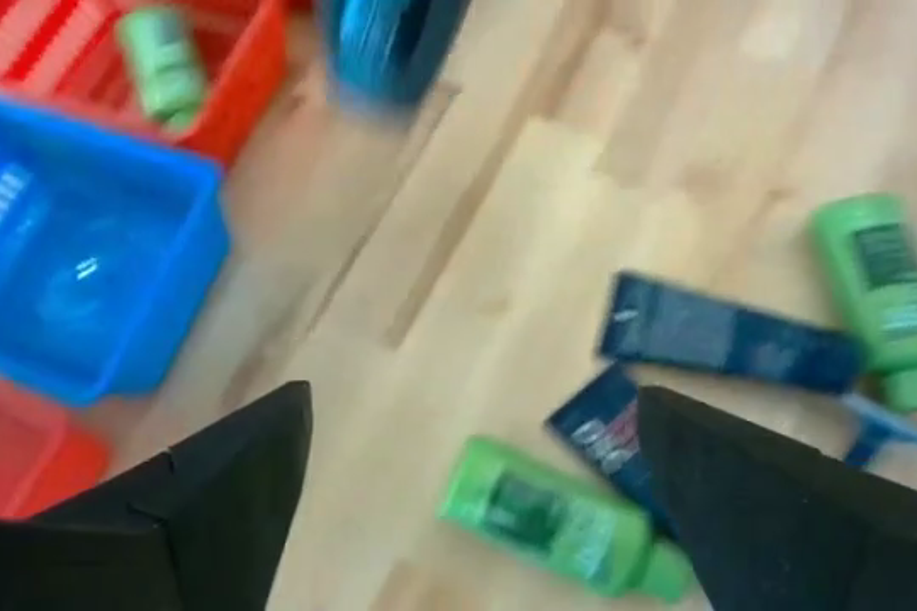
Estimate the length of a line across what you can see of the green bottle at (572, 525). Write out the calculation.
Actual size: about 3.7 cm
Edge pixels: (552, 569), (592, 486)
Apparent size = sqrt((592 - 552)^2 + (569 - 486)^2) = 92 px
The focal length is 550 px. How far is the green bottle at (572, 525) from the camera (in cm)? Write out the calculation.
Depth = focal length * actual size / apparent size = 550 * 3.7 / 92 = 22.1 cm
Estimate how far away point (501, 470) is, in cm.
22.6
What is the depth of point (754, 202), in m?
0.284
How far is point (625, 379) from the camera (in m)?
0.253
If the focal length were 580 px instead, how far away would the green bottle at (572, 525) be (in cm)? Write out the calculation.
Depth = focal length * actual size / apparent size = 580 * 3.7 / 92 = 23.3 cm
